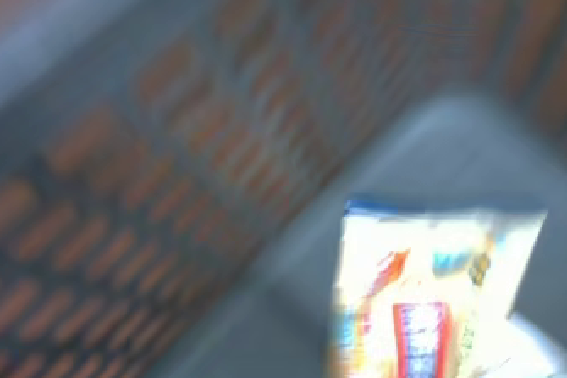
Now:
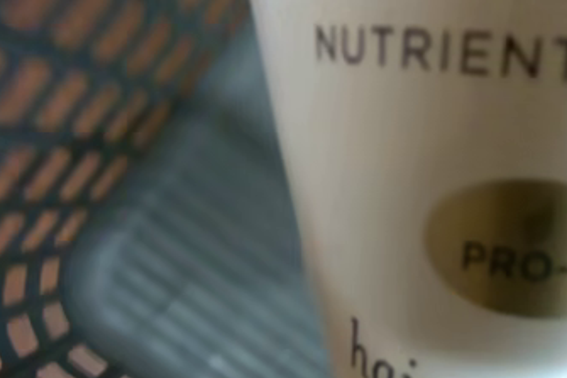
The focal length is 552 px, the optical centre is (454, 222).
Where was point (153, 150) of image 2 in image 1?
[210, 312]
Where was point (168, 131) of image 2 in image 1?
[225, 297]
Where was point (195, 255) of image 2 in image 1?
out of view
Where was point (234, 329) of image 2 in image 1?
out of view
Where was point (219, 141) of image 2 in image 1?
[265, 308]
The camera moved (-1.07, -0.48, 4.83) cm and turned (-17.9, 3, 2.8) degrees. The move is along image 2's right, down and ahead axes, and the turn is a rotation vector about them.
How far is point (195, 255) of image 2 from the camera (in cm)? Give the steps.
Match in image 1: out of view, so can't triangulate
Depth ~ 32.2 cm
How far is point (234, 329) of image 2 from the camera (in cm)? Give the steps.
Match in image 1: out of view, so can't triangulate
Depth ~ 33.0 cm
